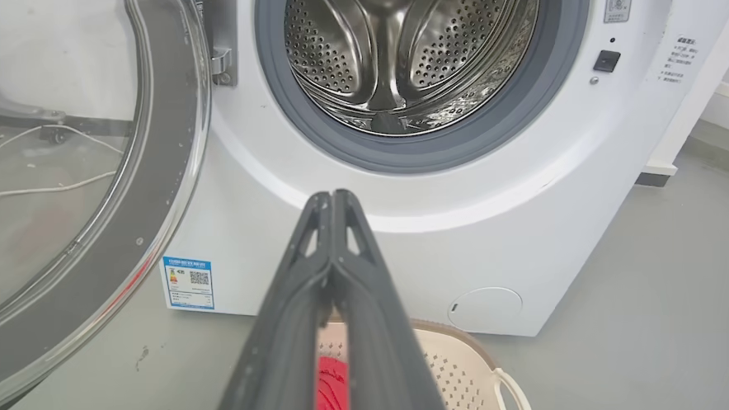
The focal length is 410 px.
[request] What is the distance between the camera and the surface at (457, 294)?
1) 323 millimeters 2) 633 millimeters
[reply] 2
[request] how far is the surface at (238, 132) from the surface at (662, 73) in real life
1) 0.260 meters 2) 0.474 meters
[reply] 2
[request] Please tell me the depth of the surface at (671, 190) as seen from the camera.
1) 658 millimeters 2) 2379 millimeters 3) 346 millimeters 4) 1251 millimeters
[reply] 4
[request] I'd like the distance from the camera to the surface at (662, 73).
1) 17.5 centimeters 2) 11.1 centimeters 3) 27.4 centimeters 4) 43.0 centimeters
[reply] 4
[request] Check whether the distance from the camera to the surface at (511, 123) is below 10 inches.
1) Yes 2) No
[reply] 2
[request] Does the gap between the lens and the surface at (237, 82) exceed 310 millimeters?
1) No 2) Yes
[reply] 2
